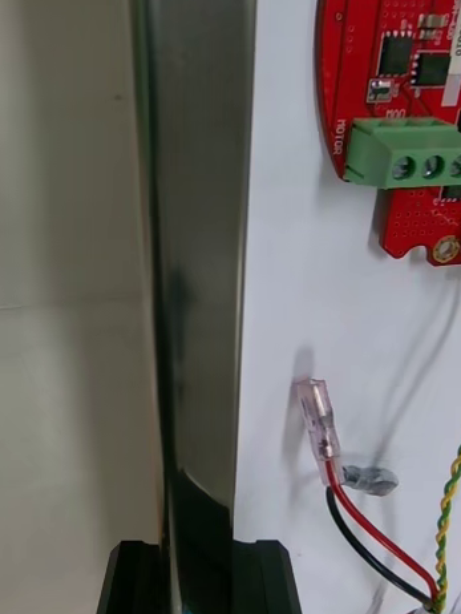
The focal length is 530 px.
Query: How far is the point at (138,362) from me, looking through this camera? In m, please. A rough figure will do.
Result: 0.14 m
Query: How far is the point at (132,360) from me, looking through this camera? In m, please. A rough figure will do.
Result: 0.14 m
Query: How far is the point at (3,85) from me, looking through this camera? In m, please. A rough figure will do.
Result: 0.10 m
Query: How far is the point at (1,322) from me, looking through this camera? In m, please. A rough figure will do.
Result: 0.12 m
Query: How far is the point at (20,83) from me, looking through this camera? In m, please. A rough figure will do.
Result: 0.10 m
Query: How far is the point at (39,358) from me, looking through this camera? In m, please. A rough figure will do.
Result: 0.13 m
Query: Where along the depth axis is the point at (5,408), counting from the camera? In m, please. A rough figure will do.
Result: 0.13 m
